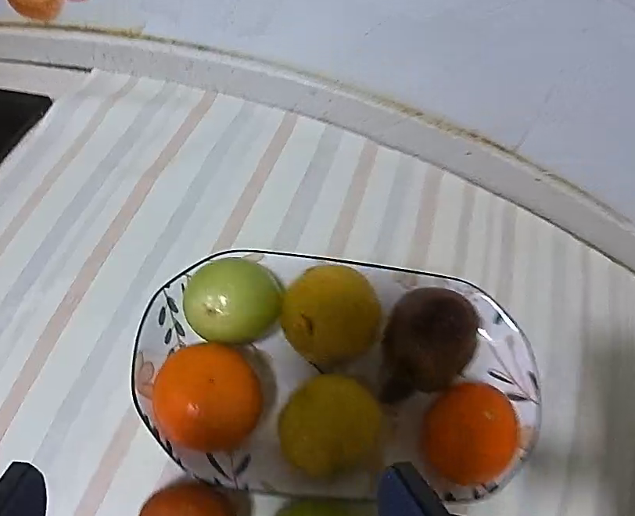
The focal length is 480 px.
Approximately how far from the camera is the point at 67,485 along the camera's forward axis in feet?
0.80

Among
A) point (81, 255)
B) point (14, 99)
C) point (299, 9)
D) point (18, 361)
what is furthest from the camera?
point (14, 99)

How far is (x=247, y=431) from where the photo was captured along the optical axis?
24.9 centimetres

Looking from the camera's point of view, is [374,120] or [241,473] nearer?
[241,473]

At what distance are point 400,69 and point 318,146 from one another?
105 mm

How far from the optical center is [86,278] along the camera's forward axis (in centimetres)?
32.3

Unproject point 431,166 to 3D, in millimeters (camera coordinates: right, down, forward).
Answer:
(112, -90, 453)

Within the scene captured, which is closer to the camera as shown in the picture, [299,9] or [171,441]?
[171,441]

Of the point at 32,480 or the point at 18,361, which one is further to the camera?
the point at 18,361

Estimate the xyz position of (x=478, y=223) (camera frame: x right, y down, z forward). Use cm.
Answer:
(14.9, -3.5, 42.6)

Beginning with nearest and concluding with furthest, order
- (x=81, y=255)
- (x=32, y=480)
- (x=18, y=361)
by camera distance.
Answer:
(x=32, y=480) < (x=18, y=361) < (x=81, y=255)

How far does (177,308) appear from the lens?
30.4cm

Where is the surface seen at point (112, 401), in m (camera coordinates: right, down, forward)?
(-0.131, 0.092, 0.280)

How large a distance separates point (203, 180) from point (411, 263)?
18.3cm

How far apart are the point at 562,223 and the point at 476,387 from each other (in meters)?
0.26

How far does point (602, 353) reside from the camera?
1.258ft

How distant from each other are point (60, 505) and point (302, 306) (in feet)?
0.64

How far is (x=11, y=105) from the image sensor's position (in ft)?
1.34

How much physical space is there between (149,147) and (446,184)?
0.27 m

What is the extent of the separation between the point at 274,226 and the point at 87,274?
149 mm

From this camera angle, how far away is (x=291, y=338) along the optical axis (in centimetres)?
28.3

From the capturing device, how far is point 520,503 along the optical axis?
0.974 ft

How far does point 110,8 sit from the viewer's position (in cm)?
40.4
